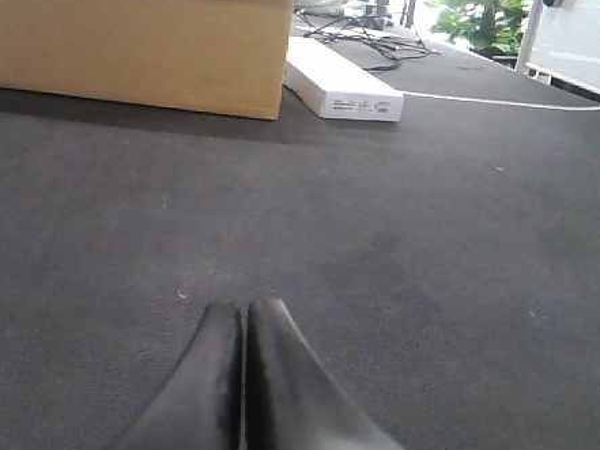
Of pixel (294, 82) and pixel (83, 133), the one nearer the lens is pixel (83, 133).
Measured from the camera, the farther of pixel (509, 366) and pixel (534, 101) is pixel (534, 101).
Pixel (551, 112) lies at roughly 1349mm from the camera.
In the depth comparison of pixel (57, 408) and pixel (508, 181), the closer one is pixel (57, 408).
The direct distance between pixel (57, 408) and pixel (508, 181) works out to 669mm.
